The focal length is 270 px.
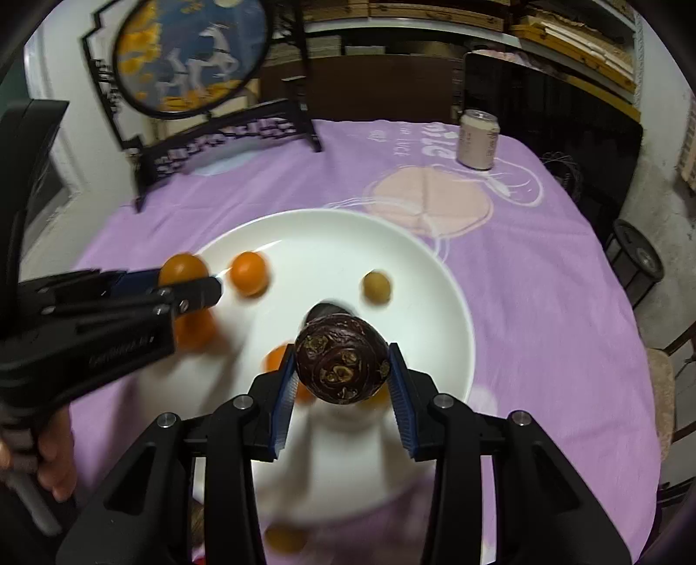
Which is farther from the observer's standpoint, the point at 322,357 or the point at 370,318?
the point at 370,318

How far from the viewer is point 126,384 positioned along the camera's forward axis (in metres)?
0.172

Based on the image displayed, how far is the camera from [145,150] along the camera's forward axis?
37.1cm

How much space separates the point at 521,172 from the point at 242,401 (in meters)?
0.480

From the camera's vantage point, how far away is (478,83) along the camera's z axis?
2.063 meters

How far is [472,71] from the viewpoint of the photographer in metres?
2.000

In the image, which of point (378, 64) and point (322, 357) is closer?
point (322, 357)

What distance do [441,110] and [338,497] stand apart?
117.5 cm

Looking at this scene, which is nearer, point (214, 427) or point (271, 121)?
point (214, 427)

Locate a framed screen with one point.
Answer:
(192,52)

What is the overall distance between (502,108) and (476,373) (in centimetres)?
329.1

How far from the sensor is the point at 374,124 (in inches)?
19.86

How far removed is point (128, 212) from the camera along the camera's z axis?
1.312 feet

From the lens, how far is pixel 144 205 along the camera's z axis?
407mm

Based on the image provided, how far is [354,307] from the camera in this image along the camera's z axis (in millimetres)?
214

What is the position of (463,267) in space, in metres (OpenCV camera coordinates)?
(0.110, -0.015, 0.234)

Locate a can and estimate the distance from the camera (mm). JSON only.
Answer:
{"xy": [477, 139], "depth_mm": 324}

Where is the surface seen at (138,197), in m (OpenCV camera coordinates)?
(-0.409, -0.172, 0.389)

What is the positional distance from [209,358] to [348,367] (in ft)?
0.493
